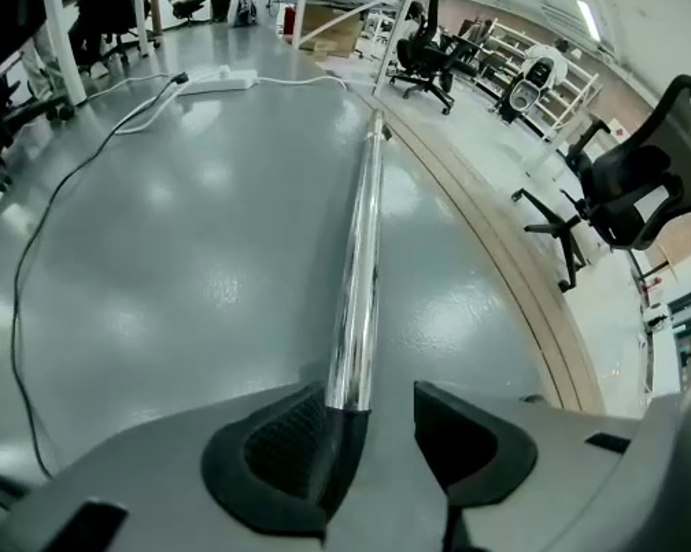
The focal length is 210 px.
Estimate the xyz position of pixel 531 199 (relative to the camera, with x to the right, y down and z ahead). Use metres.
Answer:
(1.036, -0.450, 0.872)

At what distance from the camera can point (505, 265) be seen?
44.1 cm

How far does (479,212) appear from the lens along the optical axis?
1.680 ft

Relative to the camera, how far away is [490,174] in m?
1.09

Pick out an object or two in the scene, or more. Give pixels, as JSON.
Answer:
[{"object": "wand", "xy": [361, 251]}]

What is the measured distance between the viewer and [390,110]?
710mm

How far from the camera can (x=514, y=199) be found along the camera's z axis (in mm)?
1005

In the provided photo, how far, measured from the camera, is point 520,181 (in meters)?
1.20

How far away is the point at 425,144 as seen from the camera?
0.63 m

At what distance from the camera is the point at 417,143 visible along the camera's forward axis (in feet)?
2.01

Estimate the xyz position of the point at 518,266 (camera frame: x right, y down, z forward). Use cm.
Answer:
(47.2, -3.0, 45.6)
